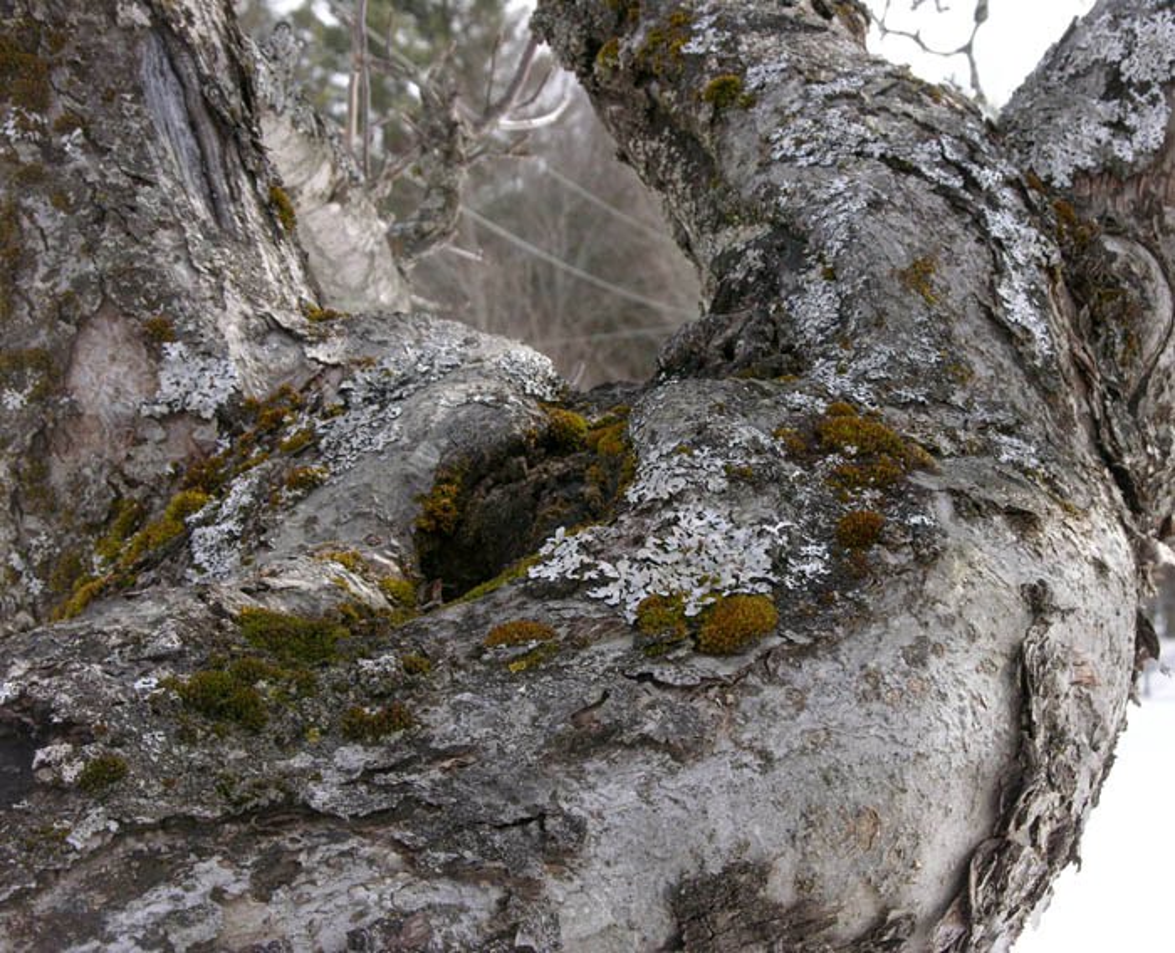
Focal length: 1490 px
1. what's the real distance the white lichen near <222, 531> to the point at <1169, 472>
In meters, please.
0.487 m
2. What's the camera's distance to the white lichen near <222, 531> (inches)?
28.6 in
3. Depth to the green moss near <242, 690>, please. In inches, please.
22.1 in
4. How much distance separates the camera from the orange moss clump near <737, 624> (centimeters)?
58.5 cm
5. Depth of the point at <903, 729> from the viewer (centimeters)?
57.1 cm
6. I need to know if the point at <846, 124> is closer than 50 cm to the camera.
nope
